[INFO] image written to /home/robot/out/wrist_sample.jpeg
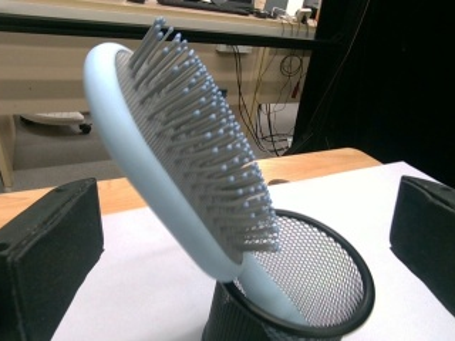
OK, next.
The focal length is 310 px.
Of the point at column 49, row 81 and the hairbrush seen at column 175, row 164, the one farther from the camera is the point at column 49, row 81.
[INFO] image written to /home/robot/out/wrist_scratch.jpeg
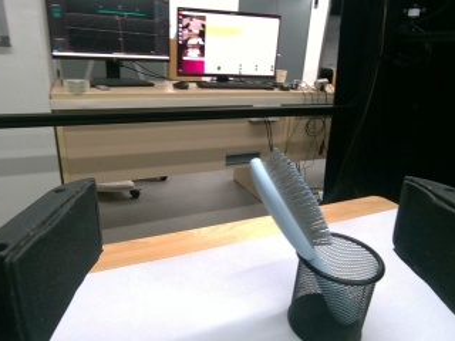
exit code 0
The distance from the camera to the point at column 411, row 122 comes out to 1512 mm.
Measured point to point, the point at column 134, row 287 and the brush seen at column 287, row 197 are 250 mm apart.
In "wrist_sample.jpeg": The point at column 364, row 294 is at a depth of 164 mm.
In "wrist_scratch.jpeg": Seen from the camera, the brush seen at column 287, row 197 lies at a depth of 279 mm.
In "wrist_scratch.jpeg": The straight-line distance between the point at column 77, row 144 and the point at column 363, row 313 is 1310 mm.
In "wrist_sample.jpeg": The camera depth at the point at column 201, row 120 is 105 mm.
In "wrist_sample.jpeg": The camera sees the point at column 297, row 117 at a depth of 1499 mm.
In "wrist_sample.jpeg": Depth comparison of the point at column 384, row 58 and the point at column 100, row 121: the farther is the point at column 384, row 58.
